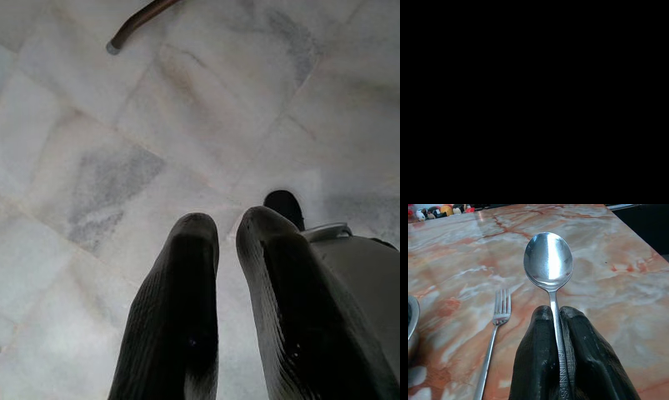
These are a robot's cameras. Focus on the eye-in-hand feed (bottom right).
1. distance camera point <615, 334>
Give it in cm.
16.9 centimetres
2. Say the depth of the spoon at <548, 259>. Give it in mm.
132 millimetres
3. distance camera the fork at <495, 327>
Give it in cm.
19.8 centimetres
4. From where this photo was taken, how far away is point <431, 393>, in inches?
6.0 inches
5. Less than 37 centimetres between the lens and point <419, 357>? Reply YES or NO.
YES
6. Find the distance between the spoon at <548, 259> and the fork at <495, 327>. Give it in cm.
11.0 centimetres
